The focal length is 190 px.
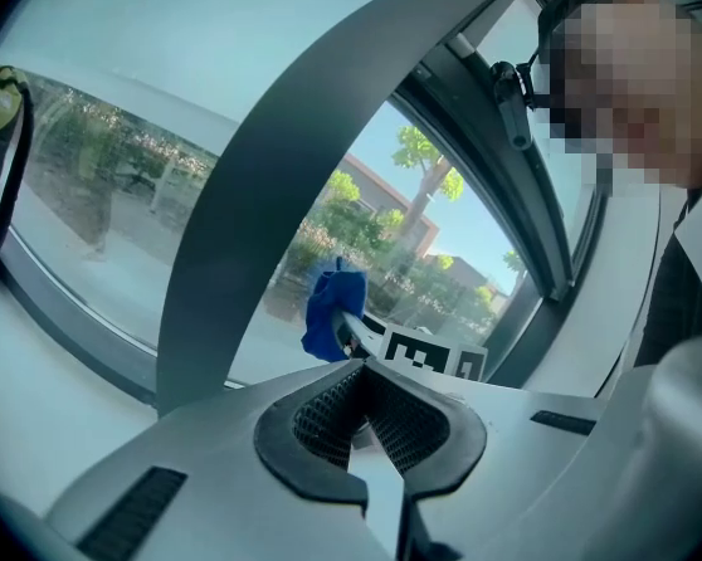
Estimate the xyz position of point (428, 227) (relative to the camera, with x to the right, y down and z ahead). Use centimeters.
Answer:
(14.7, -10.1, 33.6)

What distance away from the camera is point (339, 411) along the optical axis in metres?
0.084

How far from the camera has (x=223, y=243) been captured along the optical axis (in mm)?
121

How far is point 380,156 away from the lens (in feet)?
0.841

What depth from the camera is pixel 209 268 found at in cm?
12.4

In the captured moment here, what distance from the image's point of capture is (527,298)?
1.862ft

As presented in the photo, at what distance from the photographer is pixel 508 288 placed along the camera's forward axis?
493 mm

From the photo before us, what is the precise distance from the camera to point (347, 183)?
0.868ft

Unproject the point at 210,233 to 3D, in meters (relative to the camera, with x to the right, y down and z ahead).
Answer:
(-0.100, -0.032, 0.116)

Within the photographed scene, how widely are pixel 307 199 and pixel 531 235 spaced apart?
0.494m

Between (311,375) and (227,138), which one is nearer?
(311,375)

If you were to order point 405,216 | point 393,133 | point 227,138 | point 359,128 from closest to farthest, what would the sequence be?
point 359,128, point 227,138, point 393,133, point 405,216

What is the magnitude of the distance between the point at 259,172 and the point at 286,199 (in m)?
0.026

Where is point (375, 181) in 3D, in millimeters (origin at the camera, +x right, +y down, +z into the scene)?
(38, -155, 275)

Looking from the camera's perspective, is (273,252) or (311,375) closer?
(311,375)

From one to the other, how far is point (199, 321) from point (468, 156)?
0.415 m

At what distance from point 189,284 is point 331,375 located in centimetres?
12.7

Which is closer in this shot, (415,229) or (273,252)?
(273,252)

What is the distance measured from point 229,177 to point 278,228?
1.93 inches

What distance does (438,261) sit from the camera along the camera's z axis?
0.376 meters

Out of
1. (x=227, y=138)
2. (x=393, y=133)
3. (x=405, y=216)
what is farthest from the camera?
(x=405, y=216)

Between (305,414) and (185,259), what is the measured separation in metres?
0.134

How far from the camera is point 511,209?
0.301 metres
